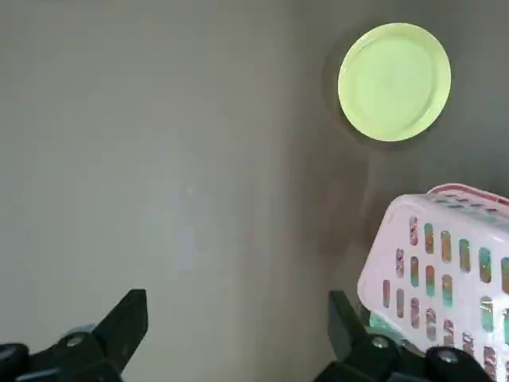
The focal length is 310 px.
Compared with the fingertips, the basket @ (433,278) sits off to the side by 186 mm right.
In the pointing direction, the distance still to close between the jaws and the basket @ (433,278) is 151 mm.
